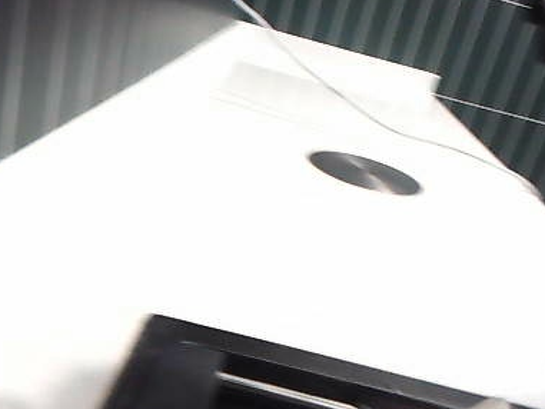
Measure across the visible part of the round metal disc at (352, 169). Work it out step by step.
Actual span ≈ 15.6 cm
Edges: (309, 157), (419, 188)
Span in the image = √((419 - 309)² + (188 - 157)²) = 114 px
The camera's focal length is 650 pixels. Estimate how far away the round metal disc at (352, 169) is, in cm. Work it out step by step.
Distance = focal length · actual span / span in the image = 650 · 15.6 / 114 = 88.9 cm
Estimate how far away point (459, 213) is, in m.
0.823
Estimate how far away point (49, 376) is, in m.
0.336
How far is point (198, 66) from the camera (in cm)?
116.3
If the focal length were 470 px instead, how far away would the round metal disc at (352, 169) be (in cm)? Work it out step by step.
Distance = focal length · actual span / span in the image = 470 · 15.6 / 114 = 64.3 cm
